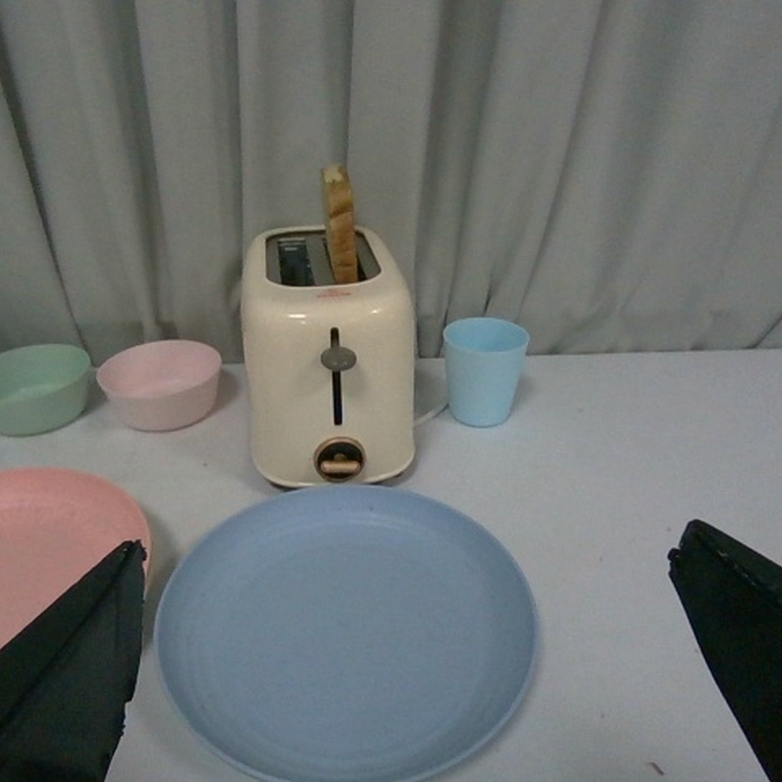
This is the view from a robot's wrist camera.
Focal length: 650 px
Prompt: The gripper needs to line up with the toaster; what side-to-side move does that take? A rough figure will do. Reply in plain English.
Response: The lateral shift required before the jaws line up with the toaster is 1 cm to the left.

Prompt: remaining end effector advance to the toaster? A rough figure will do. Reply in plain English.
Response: Projected onto the approach axis, the distance from the fingertips to the toaster comes to 33 cm.

